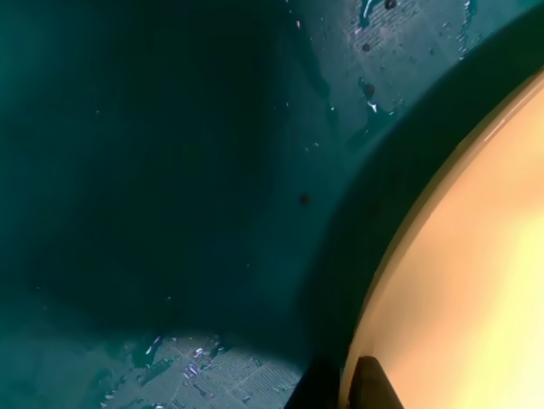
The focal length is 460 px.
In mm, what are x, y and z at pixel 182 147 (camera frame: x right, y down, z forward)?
(-15, -10, 83)

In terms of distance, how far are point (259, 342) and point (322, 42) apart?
6.0 cm

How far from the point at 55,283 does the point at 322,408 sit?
0.179 feet

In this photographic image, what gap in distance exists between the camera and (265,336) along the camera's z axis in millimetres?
95

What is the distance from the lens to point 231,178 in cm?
8.5

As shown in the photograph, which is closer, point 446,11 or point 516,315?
point 446,11

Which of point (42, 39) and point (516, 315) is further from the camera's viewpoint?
point (516, 315)

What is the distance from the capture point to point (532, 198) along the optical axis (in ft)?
0.29

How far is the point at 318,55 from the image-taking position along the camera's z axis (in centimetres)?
7.8

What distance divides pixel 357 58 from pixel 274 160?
2.3 centimetres

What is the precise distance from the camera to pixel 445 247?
0.09m

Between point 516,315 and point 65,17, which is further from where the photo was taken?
point 516,315

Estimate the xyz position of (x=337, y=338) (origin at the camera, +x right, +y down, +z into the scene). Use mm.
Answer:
(14, 29, 96)

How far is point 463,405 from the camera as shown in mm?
105

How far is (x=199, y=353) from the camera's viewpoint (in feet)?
0.32

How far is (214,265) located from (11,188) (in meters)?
0.04

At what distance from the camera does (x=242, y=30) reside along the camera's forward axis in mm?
77
